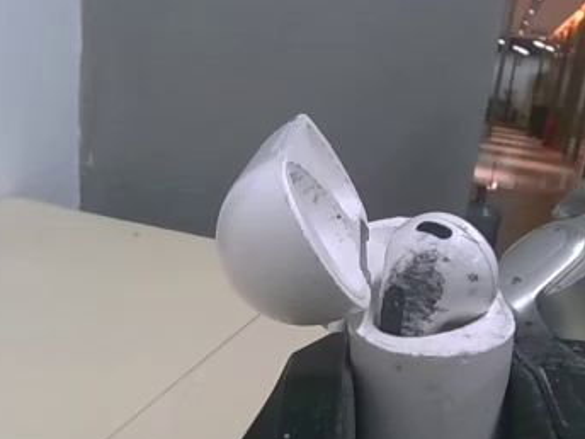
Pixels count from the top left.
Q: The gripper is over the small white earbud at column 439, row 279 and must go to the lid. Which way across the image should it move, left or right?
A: Left.
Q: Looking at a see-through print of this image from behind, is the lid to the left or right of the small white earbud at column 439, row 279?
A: Right.
